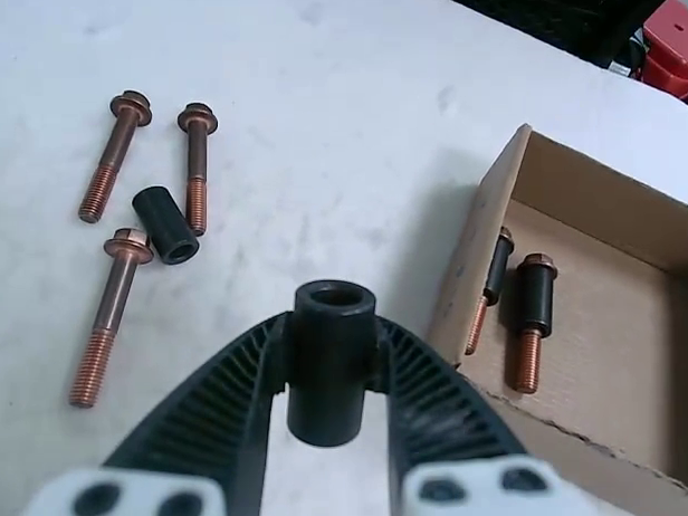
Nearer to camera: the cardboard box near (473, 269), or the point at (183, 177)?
the cardboard box near (473, 269)
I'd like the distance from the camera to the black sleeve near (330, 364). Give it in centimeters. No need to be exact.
12 centimeters
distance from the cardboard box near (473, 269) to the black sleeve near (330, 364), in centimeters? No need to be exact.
13 centimeters
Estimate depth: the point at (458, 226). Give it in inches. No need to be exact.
12 inches
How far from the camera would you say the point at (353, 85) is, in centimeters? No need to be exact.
35 centimeters
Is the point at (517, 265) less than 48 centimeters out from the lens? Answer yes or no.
yes
